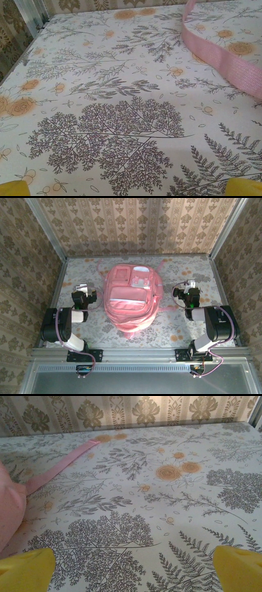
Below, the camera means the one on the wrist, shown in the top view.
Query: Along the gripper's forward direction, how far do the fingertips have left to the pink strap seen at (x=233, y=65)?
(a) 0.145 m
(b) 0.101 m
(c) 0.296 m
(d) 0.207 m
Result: a
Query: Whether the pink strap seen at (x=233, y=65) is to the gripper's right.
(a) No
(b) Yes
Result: b
